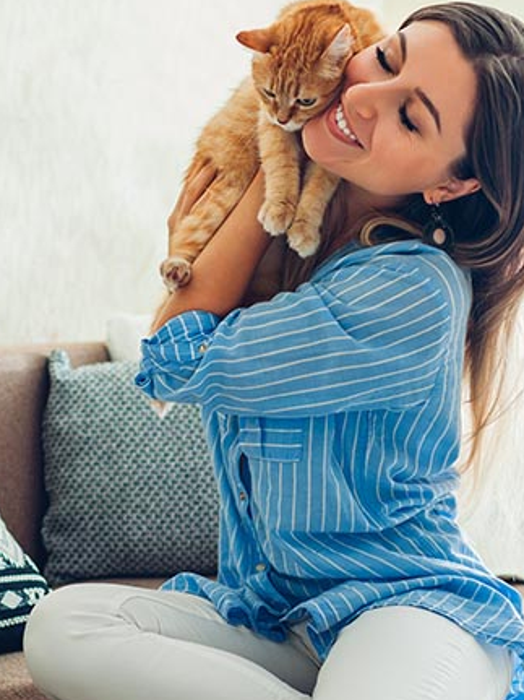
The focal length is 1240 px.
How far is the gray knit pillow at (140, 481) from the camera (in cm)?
209.6
